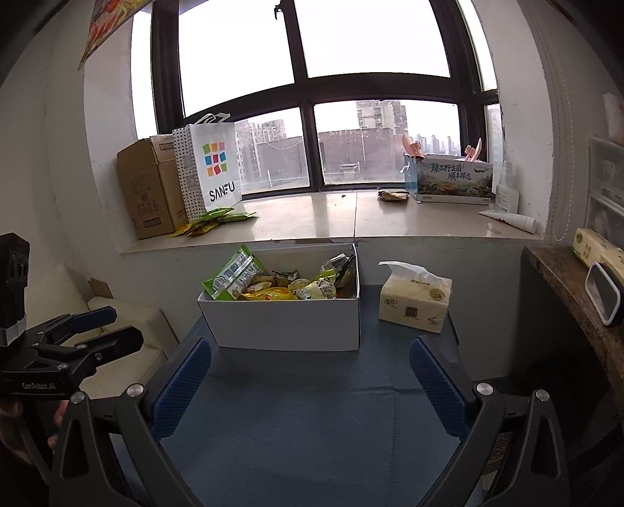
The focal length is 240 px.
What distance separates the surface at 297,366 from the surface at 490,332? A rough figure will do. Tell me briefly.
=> 62cm or so.
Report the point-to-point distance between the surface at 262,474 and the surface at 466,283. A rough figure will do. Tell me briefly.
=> The distance is about 60cm.
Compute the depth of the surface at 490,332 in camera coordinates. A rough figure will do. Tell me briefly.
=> 57cm or so.
